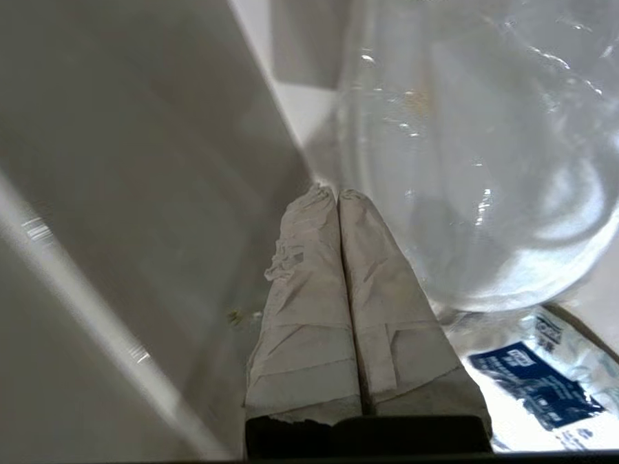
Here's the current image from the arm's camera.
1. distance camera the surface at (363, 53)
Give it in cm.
roughly 18.7cm
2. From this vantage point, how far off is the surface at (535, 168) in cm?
roughly 19.0cm
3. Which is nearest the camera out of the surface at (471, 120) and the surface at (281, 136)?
the surface at (471, 120)
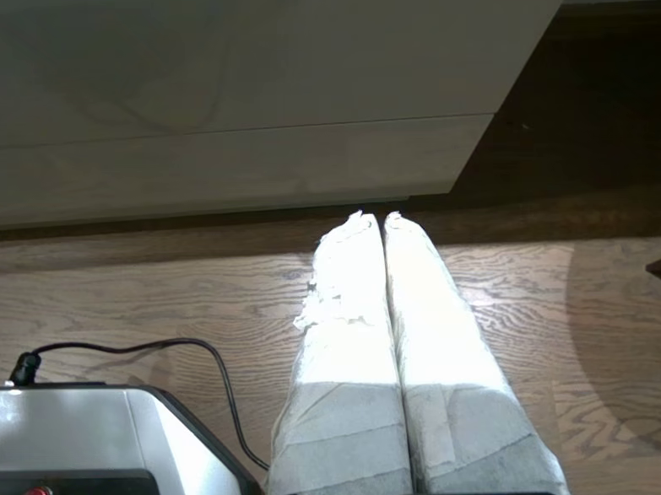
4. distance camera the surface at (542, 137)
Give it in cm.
roughly 103.2cm
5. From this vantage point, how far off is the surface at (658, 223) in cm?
roughly 98.9cm
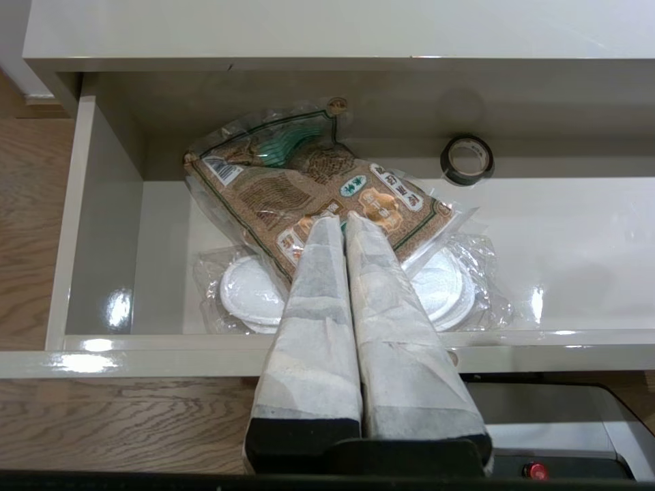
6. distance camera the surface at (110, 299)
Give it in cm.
roughly 48.8cm
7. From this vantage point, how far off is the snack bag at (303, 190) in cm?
roughly 54.9cm
